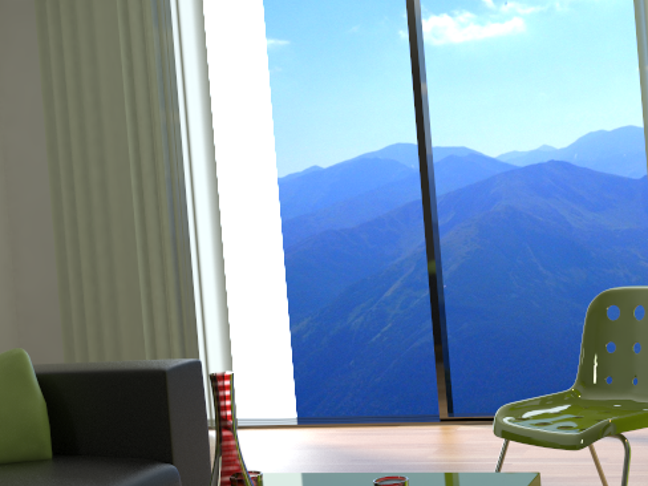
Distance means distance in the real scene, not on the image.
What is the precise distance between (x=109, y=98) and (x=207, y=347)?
1.40 meters

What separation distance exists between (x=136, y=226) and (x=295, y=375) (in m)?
5.88

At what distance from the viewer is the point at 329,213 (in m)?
11.9

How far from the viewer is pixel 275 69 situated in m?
11.8

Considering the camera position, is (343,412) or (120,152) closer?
(120,152)

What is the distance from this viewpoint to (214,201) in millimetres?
5998

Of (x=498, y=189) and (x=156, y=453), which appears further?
(x=498, y=189)

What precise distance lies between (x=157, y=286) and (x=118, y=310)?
255 millimetres

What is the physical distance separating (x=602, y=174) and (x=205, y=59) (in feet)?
21.2

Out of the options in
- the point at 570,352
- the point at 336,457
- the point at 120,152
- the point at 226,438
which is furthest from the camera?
the point at 570,352

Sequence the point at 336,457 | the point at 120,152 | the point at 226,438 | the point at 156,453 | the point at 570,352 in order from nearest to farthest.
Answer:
the point at 226,438 < the point at 156,453 < the point at 336,457 < the point at 120,152 < the point at 570,352

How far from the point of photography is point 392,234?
39.2 feet

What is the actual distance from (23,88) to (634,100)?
22.1ft

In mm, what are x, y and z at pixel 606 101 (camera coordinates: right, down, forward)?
(2763, -1385, 11442)

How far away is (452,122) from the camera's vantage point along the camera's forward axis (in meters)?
11.9

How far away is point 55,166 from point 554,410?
3703mm

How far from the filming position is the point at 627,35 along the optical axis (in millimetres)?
11348

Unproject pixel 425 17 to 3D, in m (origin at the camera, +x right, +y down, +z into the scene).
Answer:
(1.03, -2.28, 11.87)

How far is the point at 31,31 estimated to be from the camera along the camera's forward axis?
21.4 ft

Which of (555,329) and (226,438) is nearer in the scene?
(226,438)

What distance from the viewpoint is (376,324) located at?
12.0 meters

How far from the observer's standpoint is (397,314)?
1197 cm

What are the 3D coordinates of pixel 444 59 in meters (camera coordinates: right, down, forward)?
(1.22, -1.86, 11.86)
